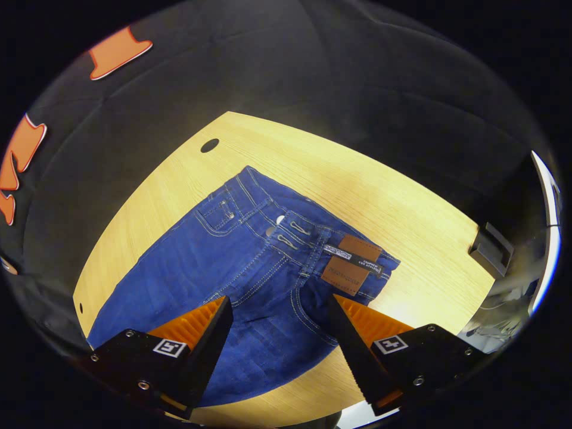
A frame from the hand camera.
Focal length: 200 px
From the camera's viewpoint, is the spot at (314, 274) closer in than the waist @ (297, 229)? Answer yes or no. -> Yes
If I'm looking through this camera, how far away is the spot at (160, 96)? I need it in metres. Number only. -> 0.317
Guess how far the spot at (307, 319) is from the lens. I need it in metres. Number only. -> 0.165
How far are the spot at (263, 157) and the waist @ (297, 229) from each other? I need it in metres. Number only. -> 0.200
Please report the distance between the lens and the spot at (263, 157). I need it in metres. Number only. -> 0.347
Say how much deeper the spot at (133, 174) sits than the spot at (414, 235). I need it in metres. Number only. -> 0.219
